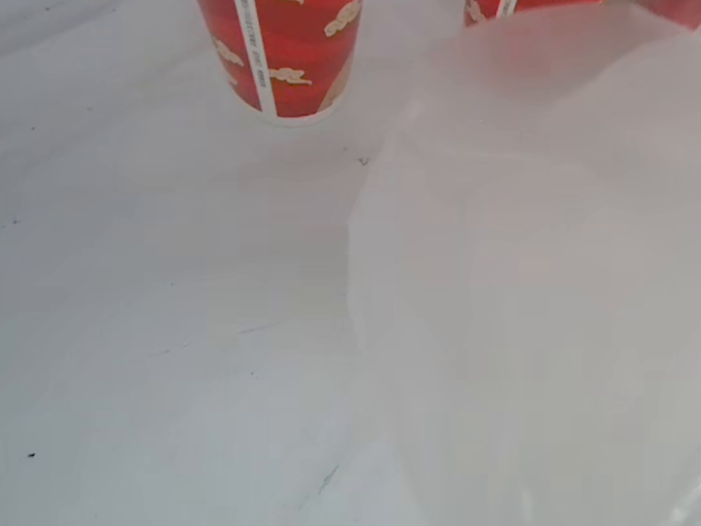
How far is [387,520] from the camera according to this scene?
12.32 inches

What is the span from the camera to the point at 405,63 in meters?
0.381

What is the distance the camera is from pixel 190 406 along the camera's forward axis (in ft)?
1.076

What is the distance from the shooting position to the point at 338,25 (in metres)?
0.292

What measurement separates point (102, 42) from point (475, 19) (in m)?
0.183

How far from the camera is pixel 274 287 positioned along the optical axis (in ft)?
1.125

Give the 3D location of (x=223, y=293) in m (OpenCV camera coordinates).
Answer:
(-0.052, 0.013, 0.342)

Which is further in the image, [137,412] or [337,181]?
[337,181]

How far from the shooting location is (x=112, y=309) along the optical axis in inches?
13.38

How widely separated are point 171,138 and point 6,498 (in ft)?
0.511

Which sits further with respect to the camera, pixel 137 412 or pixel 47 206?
pixel 47 206

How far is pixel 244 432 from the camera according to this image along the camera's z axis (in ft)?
1.066

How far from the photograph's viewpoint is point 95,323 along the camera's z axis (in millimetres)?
338

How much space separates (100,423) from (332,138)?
158mm

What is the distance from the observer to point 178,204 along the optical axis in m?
0.354

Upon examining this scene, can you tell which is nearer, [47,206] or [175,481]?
[175,481]

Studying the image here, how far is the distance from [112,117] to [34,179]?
0.135ft

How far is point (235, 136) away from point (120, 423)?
0.133 m

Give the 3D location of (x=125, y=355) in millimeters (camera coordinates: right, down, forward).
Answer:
(-89, 36, 334)

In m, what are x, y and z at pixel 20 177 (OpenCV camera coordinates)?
(-0.137, -0.037, 0.357)

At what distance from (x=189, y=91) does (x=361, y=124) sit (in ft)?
0.272
